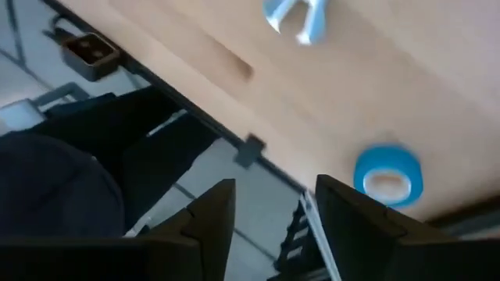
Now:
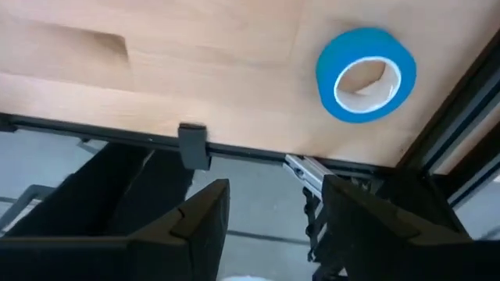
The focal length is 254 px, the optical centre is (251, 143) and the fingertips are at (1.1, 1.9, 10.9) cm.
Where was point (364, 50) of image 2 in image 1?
[395, 166]
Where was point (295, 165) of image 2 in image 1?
[308, 201]
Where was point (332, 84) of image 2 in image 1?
[364, 172]
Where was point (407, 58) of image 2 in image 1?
[419, 182]
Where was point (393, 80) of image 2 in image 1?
[403, 191]
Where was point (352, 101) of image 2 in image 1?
[371, 188]
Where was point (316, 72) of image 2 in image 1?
[357, 160]
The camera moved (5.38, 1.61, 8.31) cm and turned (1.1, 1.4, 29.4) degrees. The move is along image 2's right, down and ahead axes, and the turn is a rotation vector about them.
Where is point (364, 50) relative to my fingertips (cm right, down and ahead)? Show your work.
In image 1: (395, 166)
Lens distortion: small
With the camera's turn undone = (395, 166) rotated by (-1.1, -1.4, -29.4) degrees = (381, 99)
Shift in y = 99 - 50 = 49 px
Pixels from centre = 99 - 143 = -44 px
Depth = (focal length * move down - pixels from centre * move ahead) / shift = (254 * 1.61 - (-44) * 8.31) / 49 = (408.94 - (-365.64)) / 49 = 774.58 / 49 = 15.8 cm
Right of the camera = (x - centre x) * depth / focal length = (364 - 251) * 15.8 / 254 = 7.0 cm
Down from the camera = (y - centre y) * depth / focal length = (50 - 143) * 15.8 / 254 = -5.8 cm
Offset = (right, down, depth) - fingertips = (7.0, -5.8, 15.8) - (1.1, 1.9, 10.9) = (5.9, -7.7, 4.9) cm
If I closed now, would that point be between the fingertips? no
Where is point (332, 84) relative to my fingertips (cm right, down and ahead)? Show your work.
In image 1: (364, 172)
Lens distortion: small
With the camera's turn undone = (364, 172) rotated by (-1.1, -1.4, -29.4) degrees = (358, 119)
Shift in y = 119 - 84 = 35 px
Pixels from centre = 119 - 143 = -24 px
Depth = (focal length * move down - pixels from centre * move ahead) / shift = (254 * 1.61 - (-24) * 8.31) / 35 = (408.94 - (-199.44)) / 35 = 608.38 / 35 = 17.4 cm
Right of the camera = (x - centre x) * depth / focal length = (332 - 251) * 17.4 / 254 = 5.5 cm
Down from the camera = (y - centre y) * depth / focal length = (84 - 143) * 17.4 / 254 = -4.0 cm
Offset = (right, down, depth) - fingertips = (5.5, -4.0, 17.4) - (1.1, 1.9, 10.9) = (4.4, -5.9, 6.5) cm
If I closed now, would that point be between the fingertips? no
